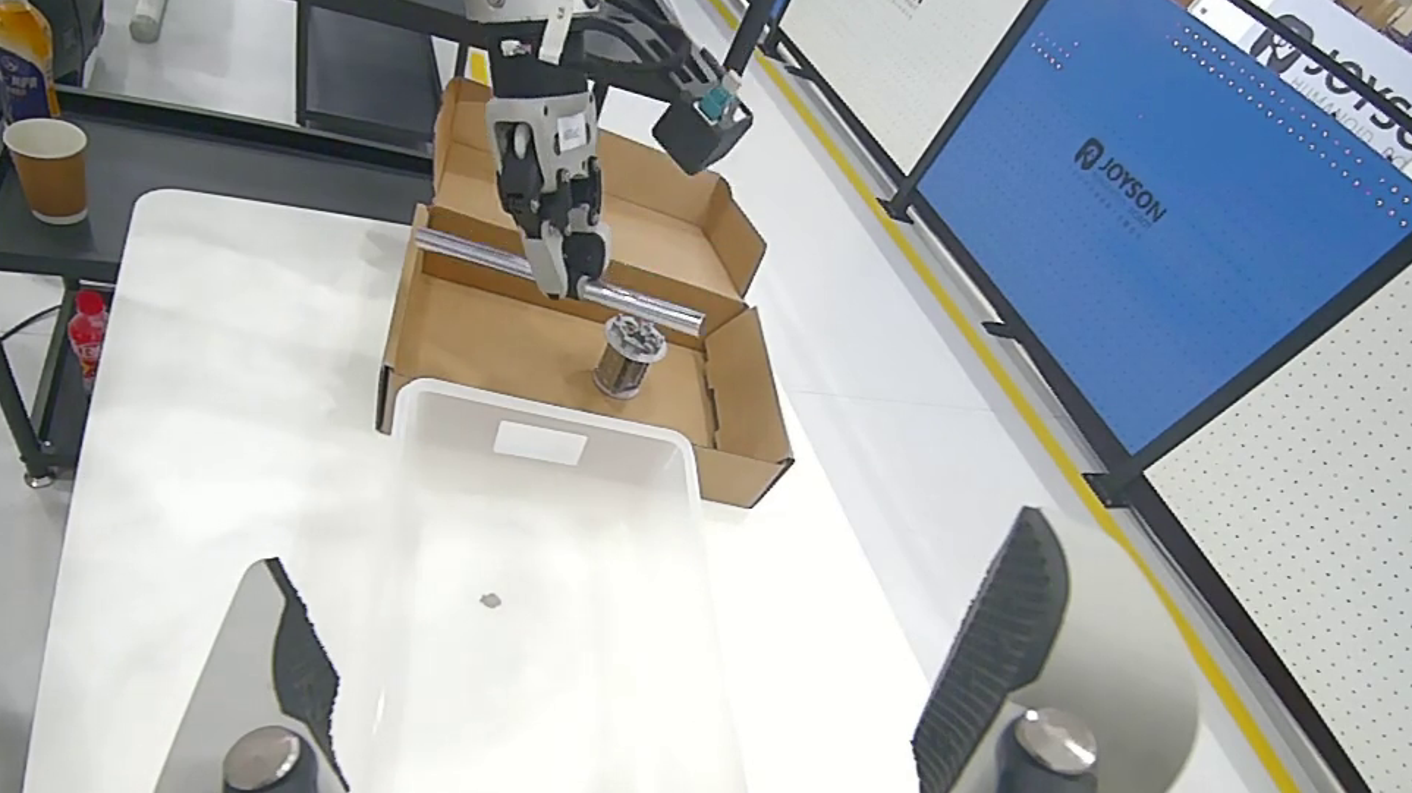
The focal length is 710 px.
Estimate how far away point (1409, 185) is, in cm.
135.3
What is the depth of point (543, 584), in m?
0.475
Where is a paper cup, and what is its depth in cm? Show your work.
Pixel: (46, 147)
Opposite edges: (45, 119), (45, 222)
Apparent span = 222 − 119 = 103 px
Actual span ≈ 10.3 cm
Distance = focal length × actual span / apparent span = 710 × 10.3 / 103 = 71.0 cm
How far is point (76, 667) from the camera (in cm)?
34.3
